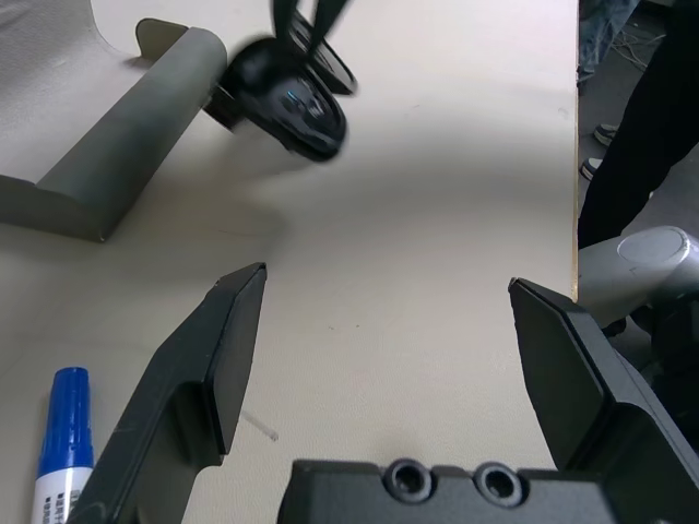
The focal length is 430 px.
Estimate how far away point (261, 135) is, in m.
0.257
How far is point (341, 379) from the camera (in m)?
0.168
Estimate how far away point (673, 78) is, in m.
0.787
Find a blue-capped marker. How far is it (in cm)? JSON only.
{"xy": [60, 437], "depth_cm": 12.6}
